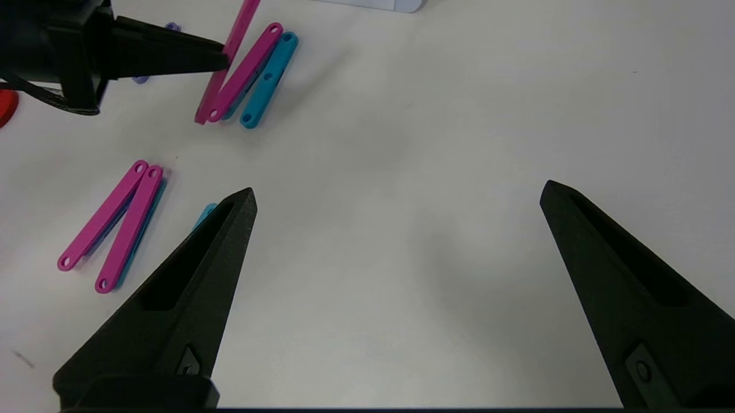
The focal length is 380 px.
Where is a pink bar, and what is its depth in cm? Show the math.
Position in the image: (113, 204)
Edge pixels: (61, 270), (146, 163)
Span in the image = sqrt((146 - 61)^2 + (270 - 163)^2) = 137 px
Real span ≈ 12.9 cm
Distance = focal length * real span / span in the image = 380 * 12.9 / 137 = 35.8 cm
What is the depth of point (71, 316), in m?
0.349
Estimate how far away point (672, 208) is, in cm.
26.1
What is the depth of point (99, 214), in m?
0.368
